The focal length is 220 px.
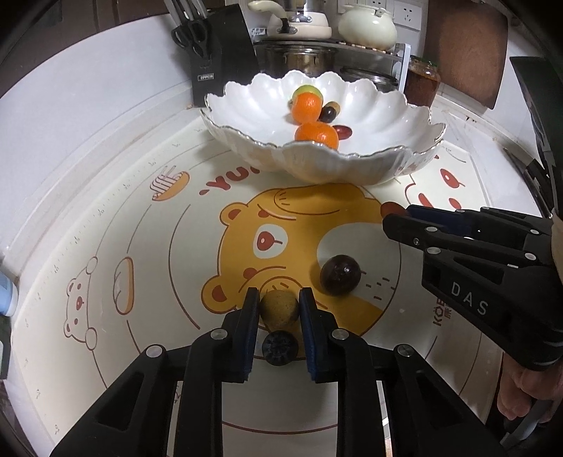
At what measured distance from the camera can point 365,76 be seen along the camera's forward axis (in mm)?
390

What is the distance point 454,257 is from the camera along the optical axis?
0.071 meters

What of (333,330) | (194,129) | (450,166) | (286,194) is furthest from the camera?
(194,129)

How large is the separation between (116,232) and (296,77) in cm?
34.9

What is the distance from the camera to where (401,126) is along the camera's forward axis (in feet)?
0.793

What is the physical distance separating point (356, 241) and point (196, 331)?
139mm

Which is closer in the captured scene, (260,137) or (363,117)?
(260,137)

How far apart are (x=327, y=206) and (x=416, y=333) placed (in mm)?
131

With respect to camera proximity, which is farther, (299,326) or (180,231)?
(180,231)

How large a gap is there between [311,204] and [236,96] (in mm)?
200

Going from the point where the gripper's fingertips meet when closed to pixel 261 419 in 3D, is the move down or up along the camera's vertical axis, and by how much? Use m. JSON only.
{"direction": "down", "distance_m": 0.072}

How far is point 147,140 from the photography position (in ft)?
1.004

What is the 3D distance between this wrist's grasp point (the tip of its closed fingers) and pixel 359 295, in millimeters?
58

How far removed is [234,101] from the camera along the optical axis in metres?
0.250

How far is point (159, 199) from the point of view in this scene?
0.682ft

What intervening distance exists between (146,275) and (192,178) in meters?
0.123

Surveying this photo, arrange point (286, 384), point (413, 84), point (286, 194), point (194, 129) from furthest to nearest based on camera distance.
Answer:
point (413, 84) > point (194, 129) > point (286, 194) > point (286, 384)

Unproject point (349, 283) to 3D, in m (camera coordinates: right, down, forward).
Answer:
(0.045, 0.028, 0.129)

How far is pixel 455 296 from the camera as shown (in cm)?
6.1

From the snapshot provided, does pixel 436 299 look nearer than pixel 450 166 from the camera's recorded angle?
Yes

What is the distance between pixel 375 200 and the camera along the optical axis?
19.5 cm

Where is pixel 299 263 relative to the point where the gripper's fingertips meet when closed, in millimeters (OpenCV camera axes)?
(15, -17, 28)

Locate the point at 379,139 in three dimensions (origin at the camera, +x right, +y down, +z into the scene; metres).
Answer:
(0.139, -0.137, 0.253)

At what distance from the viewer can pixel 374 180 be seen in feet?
0.531

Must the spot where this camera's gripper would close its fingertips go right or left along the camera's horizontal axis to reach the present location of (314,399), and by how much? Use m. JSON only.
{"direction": "right", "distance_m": 0.021}

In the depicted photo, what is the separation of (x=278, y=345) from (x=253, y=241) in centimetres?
8.5

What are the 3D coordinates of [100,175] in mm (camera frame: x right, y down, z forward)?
(-300, -106, 259)
